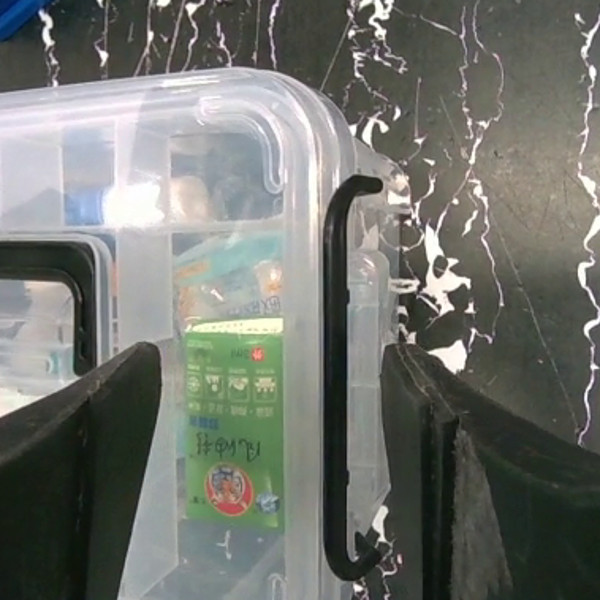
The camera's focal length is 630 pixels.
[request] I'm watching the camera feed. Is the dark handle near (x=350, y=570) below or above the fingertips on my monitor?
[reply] below
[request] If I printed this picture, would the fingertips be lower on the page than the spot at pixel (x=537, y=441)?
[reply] no
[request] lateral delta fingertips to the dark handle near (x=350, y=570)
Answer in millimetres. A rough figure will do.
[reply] right by 20 mm
